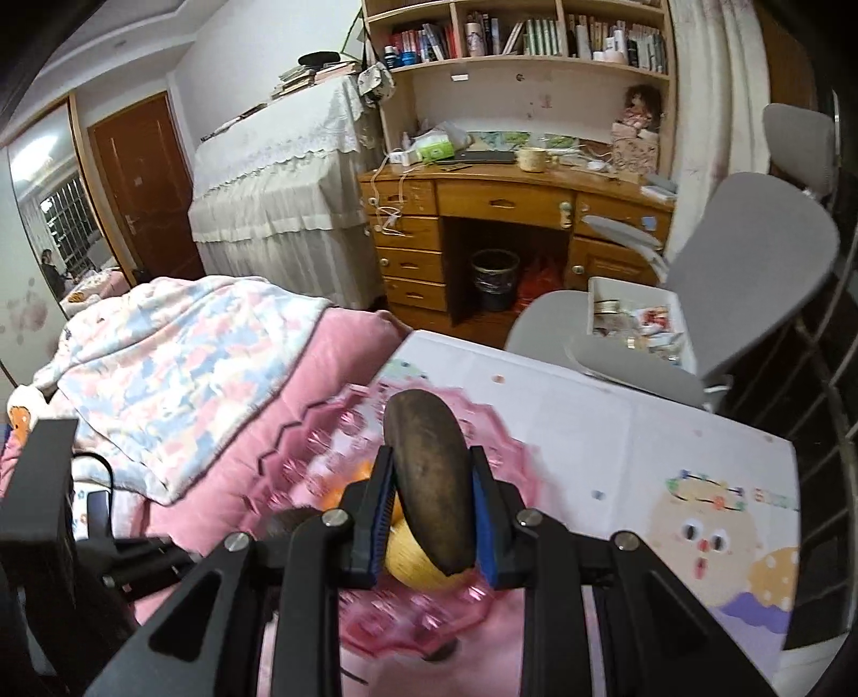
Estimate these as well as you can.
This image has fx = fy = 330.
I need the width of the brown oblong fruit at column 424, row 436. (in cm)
2.4 centimeters.
